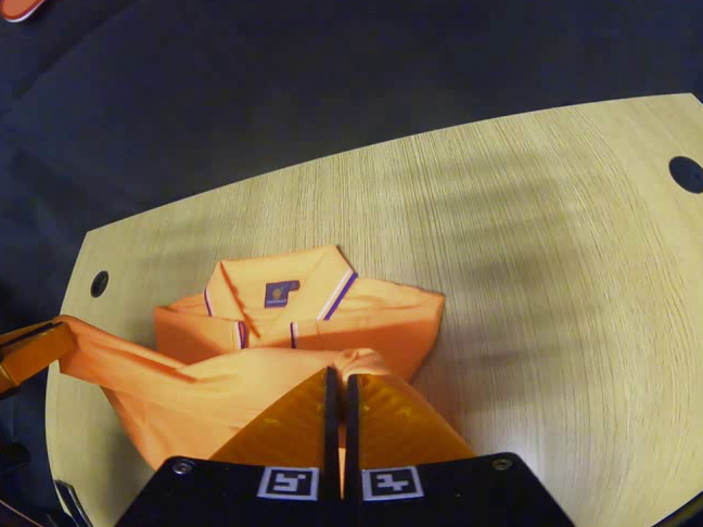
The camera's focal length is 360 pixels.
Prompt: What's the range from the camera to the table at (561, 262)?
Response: ~10.3 in.

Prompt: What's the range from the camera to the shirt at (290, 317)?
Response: ~12.2 in.

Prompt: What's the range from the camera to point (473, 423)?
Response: ~9.0 in.

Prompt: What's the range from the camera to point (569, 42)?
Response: ~8.8 in.

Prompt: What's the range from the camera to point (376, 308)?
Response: ~11.5 in.

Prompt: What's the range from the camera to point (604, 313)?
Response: ~9.0 in.

